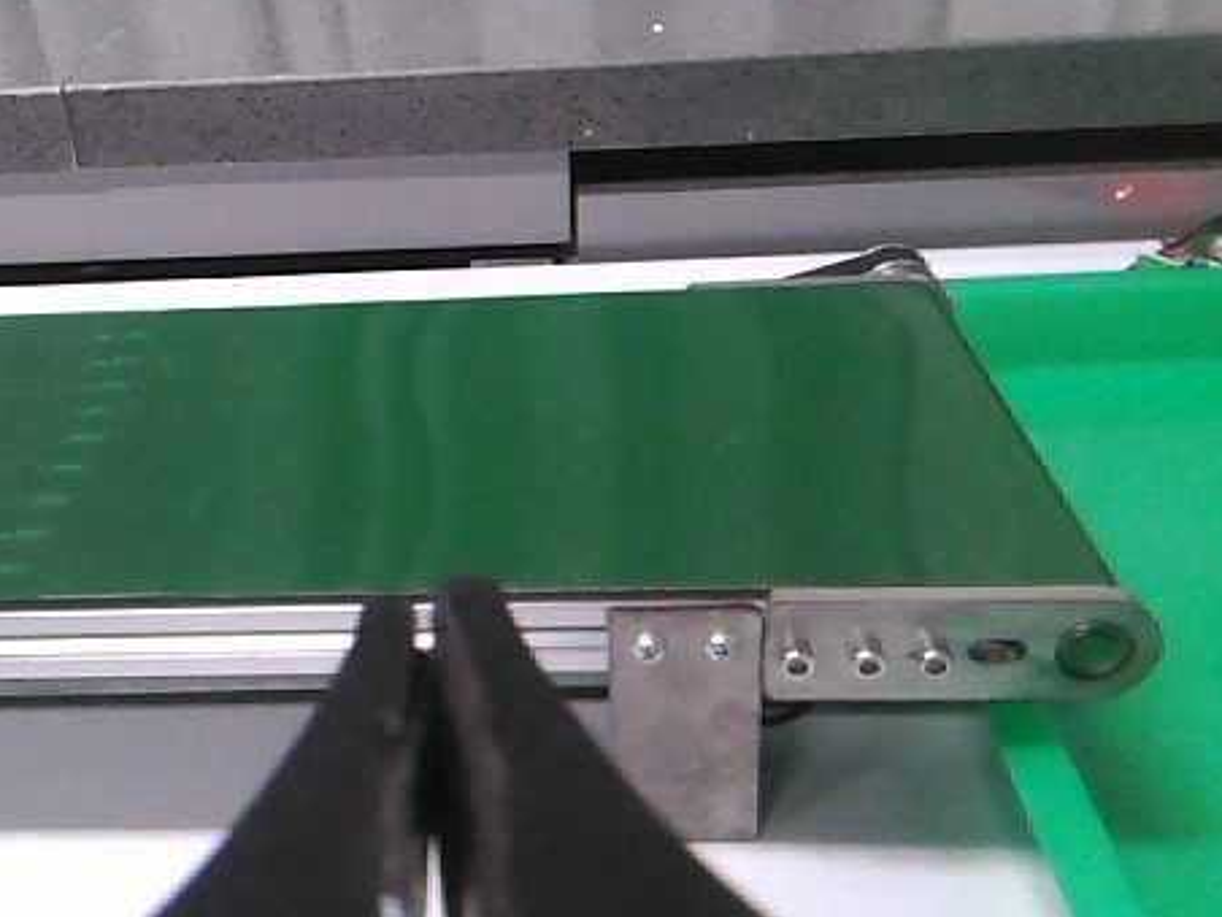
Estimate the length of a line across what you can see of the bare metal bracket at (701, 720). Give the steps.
Actual size ≈ 3.3 cm
Edges: (612, 720), (761, 720)
Size in pixels = 761 - 612 = 149 px
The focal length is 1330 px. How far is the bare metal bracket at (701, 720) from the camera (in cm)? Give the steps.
Distance from the camera = focal length · actual size / size in pixels = 1330 · 3.3 / 149 = 29.5 cm
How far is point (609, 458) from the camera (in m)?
0.34
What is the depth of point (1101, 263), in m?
0.57
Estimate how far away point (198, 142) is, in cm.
59.1
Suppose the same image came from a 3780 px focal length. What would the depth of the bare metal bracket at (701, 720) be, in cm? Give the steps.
Distance from the camera = focal length · actual size / size in pixels = 3780 · 3.3 / 149 = 83.7 cm
